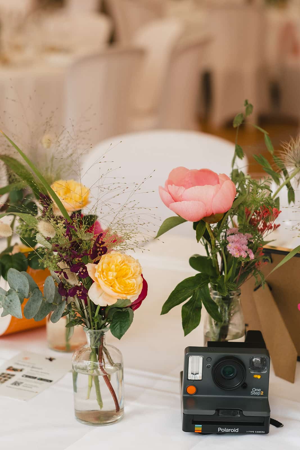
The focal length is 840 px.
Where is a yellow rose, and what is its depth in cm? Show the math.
Pixel: (114, 279)
Endpoints: (88, 293), (140, 264)
Size in the image = √((140 − 88)² + (293 − 264)²) = 60 px
Actual size ≈ 7.2 cm
Depth = focal length × actual size / size in the image = 840 × 7.2 / 60 = 100.8 cm
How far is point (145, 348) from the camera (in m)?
1.35
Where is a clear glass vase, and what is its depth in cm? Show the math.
Pixel: (98, 381)
Endpoints: (95, 330), (99, 424)
Size in the image = √((99 − 95)² + (424 − 330)²) = 94 px
Actual size ≈ 12.5 cm
Depth = focal length × actual size / size in the image = 840 × 12.5 / 94 = 111.7 cm
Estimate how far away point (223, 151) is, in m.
2.11
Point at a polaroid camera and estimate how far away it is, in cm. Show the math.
Pixel: (227, 387)
Endpoints: (205, 434), (252, 331)
Size in the image = √((252 − 205)² + (434 − 331)²) = 113 px
Actual size ≈ 14.6 cm
Depth = focal length × actual size / size in the image = 840 × 14.6 / 113 = 108.5 cm
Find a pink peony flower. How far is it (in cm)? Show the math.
Pixel: (198, 193)
Endpoints: (159, 191), (234, 195)
Size in the image = √((234 − 159)² + (195 − 191)²) = 75 px
Actual size ≈ 9.5 cm
Depth = focal length × actual size / size in the image = 840 × 9.5 / 75 = 106.4 cm
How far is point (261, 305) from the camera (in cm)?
130.9
